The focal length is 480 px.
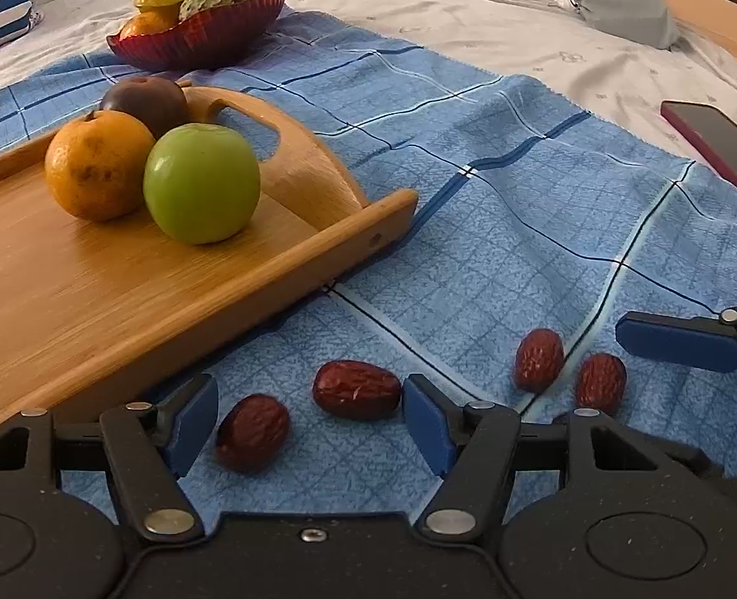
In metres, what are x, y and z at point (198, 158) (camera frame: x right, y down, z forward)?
(-0.075, -0.063, 0.199)

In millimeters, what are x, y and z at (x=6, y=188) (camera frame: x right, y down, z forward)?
(-254, -75, 261)

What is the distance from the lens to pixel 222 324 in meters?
0.182

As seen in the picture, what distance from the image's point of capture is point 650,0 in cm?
52.9

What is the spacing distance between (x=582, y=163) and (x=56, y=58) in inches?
26.92

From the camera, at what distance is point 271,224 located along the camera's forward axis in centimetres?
24.0

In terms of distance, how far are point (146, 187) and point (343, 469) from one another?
0.152 metres

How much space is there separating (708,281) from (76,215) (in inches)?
13.55

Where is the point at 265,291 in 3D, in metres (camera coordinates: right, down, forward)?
(-0.041, -0.003, 0.190)

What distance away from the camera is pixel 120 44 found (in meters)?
0.399

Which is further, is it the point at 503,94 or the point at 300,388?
the point at 503,94

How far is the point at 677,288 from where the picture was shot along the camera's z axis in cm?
20.4

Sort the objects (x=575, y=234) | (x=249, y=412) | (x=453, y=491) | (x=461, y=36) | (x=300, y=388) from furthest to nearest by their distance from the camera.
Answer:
(x=461, y=36) → (x=575, y=234) → (x=300, y=388) → (x=249, y=412) → (x=453, y=491)

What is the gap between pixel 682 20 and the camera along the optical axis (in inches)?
25.56

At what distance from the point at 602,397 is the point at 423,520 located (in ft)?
0.400

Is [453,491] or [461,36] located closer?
[453,491]

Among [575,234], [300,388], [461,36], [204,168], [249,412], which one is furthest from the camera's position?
[461,36]

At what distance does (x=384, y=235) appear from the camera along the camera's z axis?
0.229 m

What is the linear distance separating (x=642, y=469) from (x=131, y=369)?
0.161 metres

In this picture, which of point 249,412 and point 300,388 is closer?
point 249,412

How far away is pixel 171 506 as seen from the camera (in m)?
0.063

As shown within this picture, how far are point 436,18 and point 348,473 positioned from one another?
588 mm

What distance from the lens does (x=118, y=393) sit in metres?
0.159
